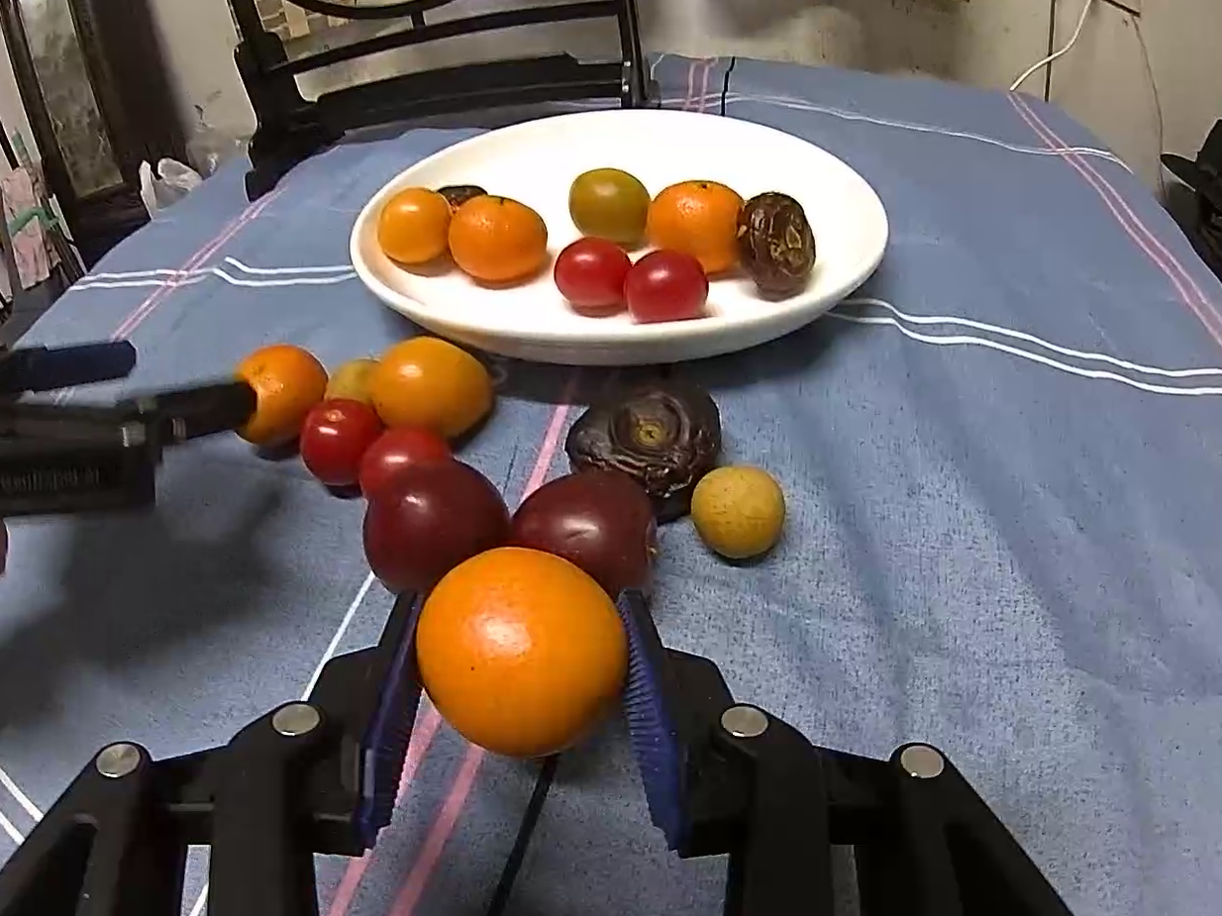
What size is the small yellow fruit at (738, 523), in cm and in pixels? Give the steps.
Actual span ≈ 2.6 cm
Opposite edges: (738, 465), (738, 562)
Span in pixels = 562 - 465 = 97 px
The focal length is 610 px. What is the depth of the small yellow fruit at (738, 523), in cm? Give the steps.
Depth = focal length * actual span / span in pixels = 610 * 2.6 / 97 = 16.4 cm
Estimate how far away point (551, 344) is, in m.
0.19
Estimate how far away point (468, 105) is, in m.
0.45
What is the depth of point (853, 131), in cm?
36.9
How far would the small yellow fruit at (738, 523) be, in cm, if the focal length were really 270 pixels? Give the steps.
Depth = focal length * actual span / span in pixels = 270 * 2.6 / 97 = 7.2 cm
